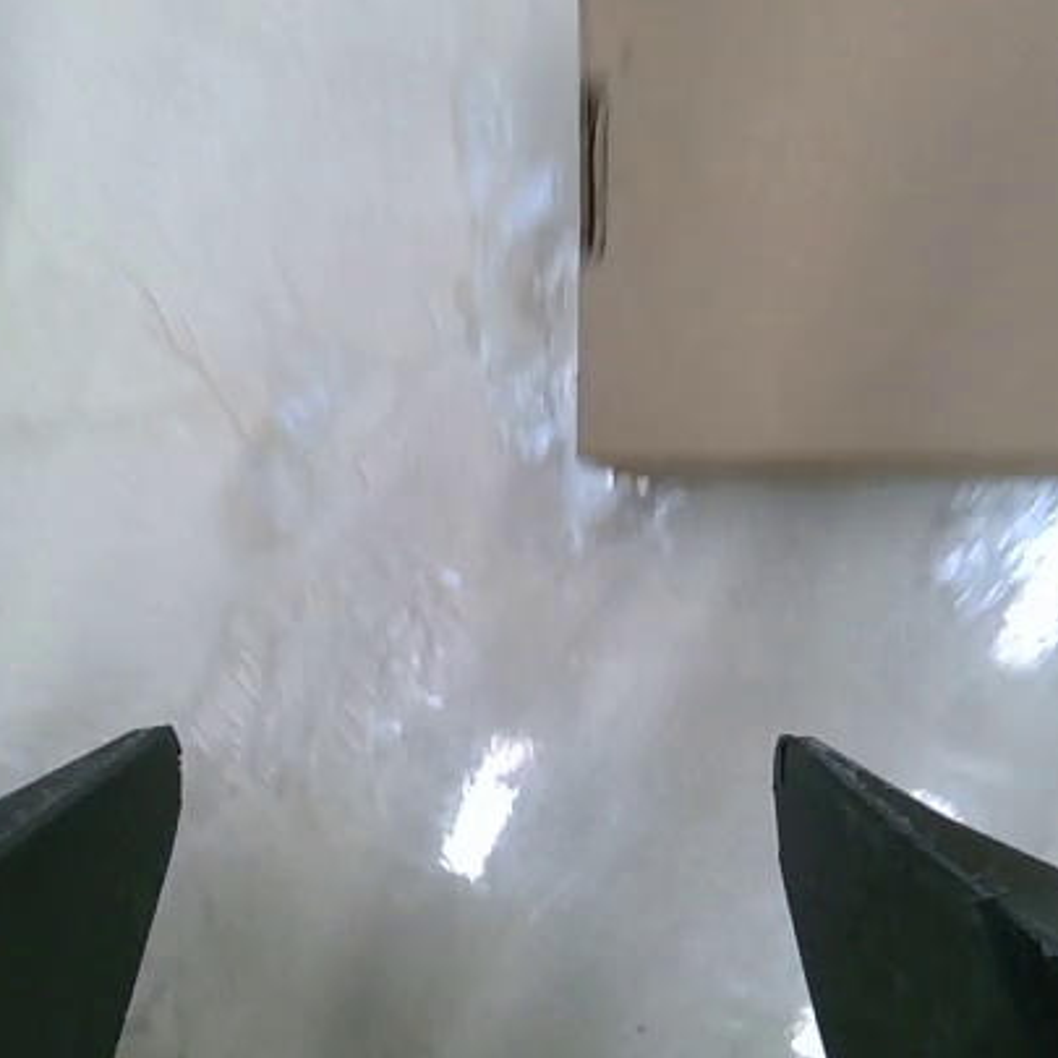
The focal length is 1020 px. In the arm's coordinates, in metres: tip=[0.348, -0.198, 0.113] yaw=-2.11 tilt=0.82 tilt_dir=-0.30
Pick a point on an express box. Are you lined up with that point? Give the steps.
Express box: at (933, 205)
Where the gripper would land if lowered vertically: (592, 670)
Error right in the picture ≈ 0.067 m
Error up in the picture ≈ 0.087 m
Picture right, in the arm's axes = (cos(yaw), sin(yaw)) = (cos(-2.11), sin(-2.11)) = (-0.513, -0.858)
Picture up, in the arm's axes = (-sin(yaw), cos(yaw)) = (0.858, -0.513)
Move = error right × picture right + error up × picture up = 0.067 × (-0.513, -0.858) + 0.087 × (0.858, -0.513) = (0.040, -0.102) m
Goal = tip + move = (0.348, -0.198) + (0.040, -0.102) = (0.388, -0.300) m
Length of the move = √(0.040² + (-0.102)²) = 0.110 m
Lined up (within 0.02 m)? 0.110 ≥ 0.02, so no
